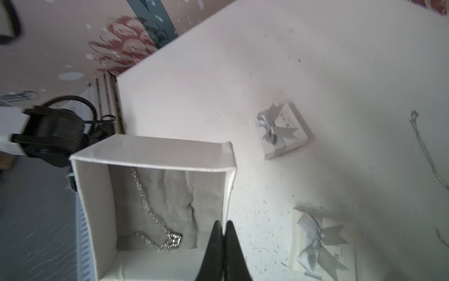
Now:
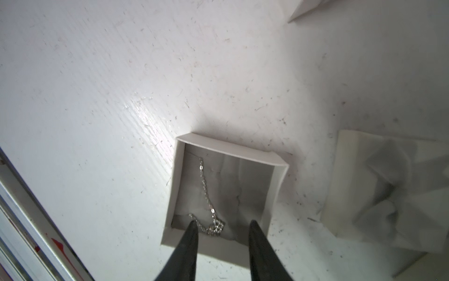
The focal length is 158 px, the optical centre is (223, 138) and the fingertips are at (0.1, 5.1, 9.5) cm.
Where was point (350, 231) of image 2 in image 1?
[297, 266]
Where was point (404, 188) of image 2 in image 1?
[319, 241]
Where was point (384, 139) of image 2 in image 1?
[303, 213]
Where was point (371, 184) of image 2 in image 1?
[304, 238]
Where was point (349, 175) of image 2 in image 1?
[294, 233]
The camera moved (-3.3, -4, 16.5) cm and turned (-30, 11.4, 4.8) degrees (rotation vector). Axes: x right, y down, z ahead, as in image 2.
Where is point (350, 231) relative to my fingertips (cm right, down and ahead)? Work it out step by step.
Same point in image 1: (297, 266)
Lens distortion: small
Corrected for the turn = (297, 266) rotated by (30, -11.4, -4.8) degrees = (255, 156)
Parallax in x = 255 - 350 = -95 px
Pixels from centre = 255 - 223 = 32 px
Depth = (focal length * move right - pixels from centre * move ahead) / parallax = (158 * (-3.3) - 32 * 16.5) / (-95) = (-521.4 - 528) / (-95) = -1049.4 / (-95) = 11.0 cm
Right of the camera: about 8.9 cm
Down from the camera: about 6.0 cm
From the fingertips = (right, down, depth) - fingertips = (8.9, 6.0, 11.0) - (0.1, 5.1, 9.5) = (8.8, 0.9, 1.5) cm
Would the fingertips close on that exact spot? no
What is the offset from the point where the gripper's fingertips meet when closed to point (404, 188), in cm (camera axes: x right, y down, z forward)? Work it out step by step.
Same point in image 1: (319, 241)
Lens distortion: small
Corrected for the turn = (319, 241) rotated by (30, -11.4, -4.8) degrees = (273, 137)
Parallax in x = 273 - 404 = -131 px
Pixels from centre = 273 - 223 = 50 px
Depth = (focal length * move right - pixels from centre * move ahead) / parallax = (158 * (-3.3) - 50 * 16.5) / (-131) = (-521.4 - 825) / (-131) = -1346.4 / (-131) = 10.3 cm
Right of the camera: about 11.9 cm
Down from the camera: about 3.0 cm
From the fingertips = (right, down, depth) - fingertips = (11.9, 3.0, 10.3) - (0.1, 5.1, 9.5) = (11.8, -2.1, 0.8) cm
Would the fingertips close on that exact spot? no
